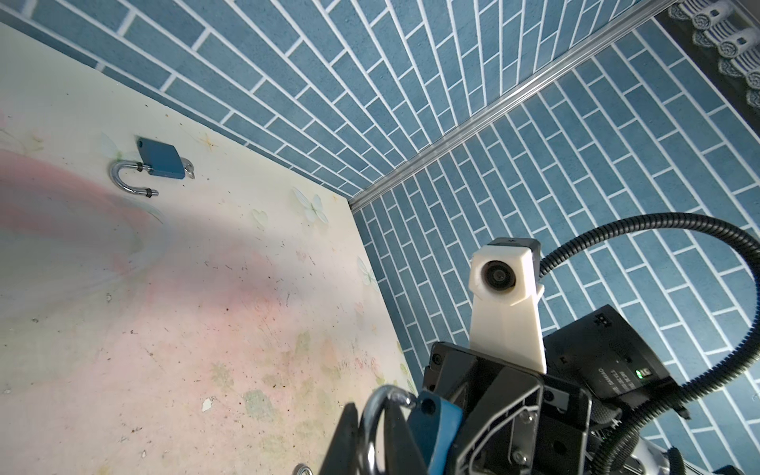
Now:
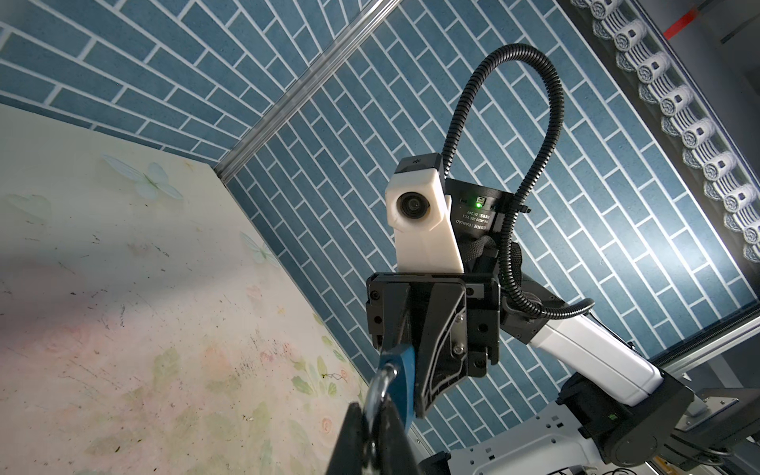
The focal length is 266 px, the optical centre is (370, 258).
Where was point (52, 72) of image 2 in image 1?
[286, 136]
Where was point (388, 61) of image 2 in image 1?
[517, 138]
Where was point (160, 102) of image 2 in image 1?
[333, 155]
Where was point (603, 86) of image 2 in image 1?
out of view
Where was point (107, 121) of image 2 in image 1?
[299, 164]
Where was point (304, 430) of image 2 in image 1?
hidden
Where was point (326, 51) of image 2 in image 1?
[461, 125]
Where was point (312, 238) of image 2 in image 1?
[410, 274]
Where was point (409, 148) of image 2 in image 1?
[522, 216]
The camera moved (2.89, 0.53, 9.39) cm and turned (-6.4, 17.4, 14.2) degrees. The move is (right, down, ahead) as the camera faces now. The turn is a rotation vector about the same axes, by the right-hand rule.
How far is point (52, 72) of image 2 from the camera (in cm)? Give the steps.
In image 1: (286, 136)
Lens distortion: small, but non-square pixels can throw off triangulation
Depth ≈ 34.3 cm
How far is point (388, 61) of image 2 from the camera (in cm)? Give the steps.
In image 1: (517, 138)
Lens distortion: small, but non-square pixels can throw off triangulation
Depth ≈ 64.5 cm
